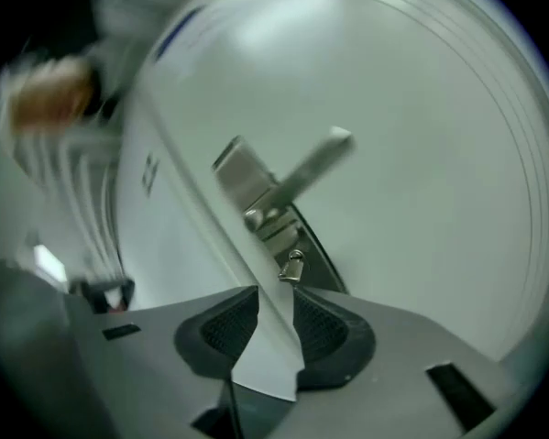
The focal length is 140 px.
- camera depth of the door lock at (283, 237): 8.1 in
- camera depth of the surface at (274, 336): 12.7 in
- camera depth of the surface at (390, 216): 6.1 in
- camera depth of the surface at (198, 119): 9.1 in
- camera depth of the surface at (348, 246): 7.2 in
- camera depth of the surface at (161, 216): 17.5 in
